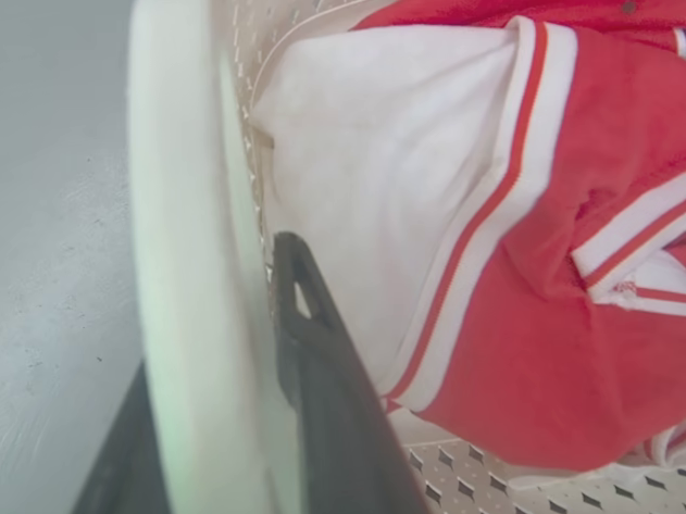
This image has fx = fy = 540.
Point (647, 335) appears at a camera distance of 8.4 inches.
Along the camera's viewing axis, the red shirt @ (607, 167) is 7.6 inches out.
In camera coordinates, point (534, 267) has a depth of 7.8 inches.
